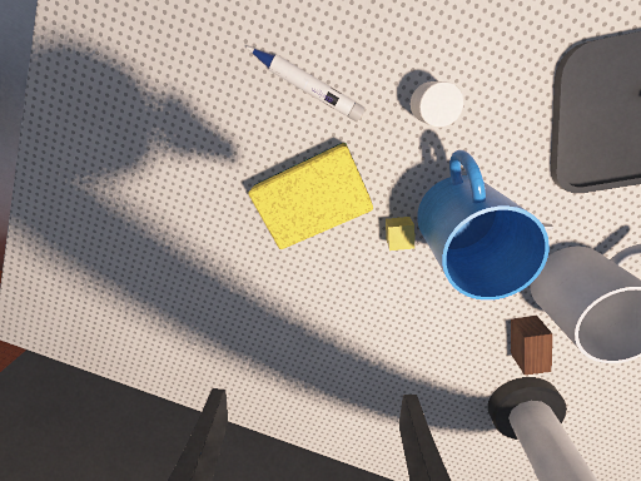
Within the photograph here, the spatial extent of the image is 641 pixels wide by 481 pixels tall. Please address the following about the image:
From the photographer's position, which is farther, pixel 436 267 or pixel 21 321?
pixel 21 321

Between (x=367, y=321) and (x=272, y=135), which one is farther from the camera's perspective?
(x=367, y=321)

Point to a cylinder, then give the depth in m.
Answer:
[437,103], 0.312 m

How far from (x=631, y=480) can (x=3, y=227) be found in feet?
6.285

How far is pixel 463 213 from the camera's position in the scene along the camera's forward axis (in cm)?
29.8

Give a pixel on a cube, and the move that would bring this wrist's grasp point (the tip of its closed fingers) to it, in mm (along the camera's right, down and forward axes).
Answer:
(399, 233), offset (82, -68, 240)

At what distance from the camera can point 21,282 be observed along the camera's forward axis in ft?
1.473

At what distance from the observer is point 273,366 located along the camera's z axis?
483mm

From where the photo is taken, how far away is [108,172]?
39.3 cm

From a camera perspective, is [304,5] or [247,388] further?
[247,388]

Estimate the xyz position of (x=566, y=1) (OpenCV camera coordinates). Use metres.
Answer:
(0.208, -0.202, 0.319)

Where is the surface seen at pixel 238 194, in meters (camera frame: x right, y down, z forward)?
(-0.086, -0.048, 0.396)

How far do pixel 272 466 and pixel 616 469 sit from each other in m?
0.501

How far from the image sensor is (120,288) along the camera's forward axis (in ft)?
1.466

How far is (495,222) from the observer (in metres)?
0.389

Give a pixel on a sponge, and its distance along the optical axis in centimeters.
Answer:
[312,197], 36.3 centimeters

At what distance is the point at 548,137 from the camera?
36.2 centimetres

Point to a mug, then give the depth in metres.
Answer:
[486,241], 0.391 metres

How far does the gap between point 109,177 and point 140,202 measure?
0.039 metres

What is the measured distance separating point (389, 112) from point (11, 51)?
1.418 metres

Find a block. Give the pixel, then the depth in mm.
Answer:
(531, 345), 412 mm

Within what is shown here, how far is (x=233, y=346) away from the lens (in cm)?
47.3

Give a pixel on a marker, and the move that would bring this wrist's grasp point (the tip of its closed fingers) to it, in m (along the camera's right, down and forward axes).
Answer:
[309, 84], offset (-0.007, -0.201, 0.200)
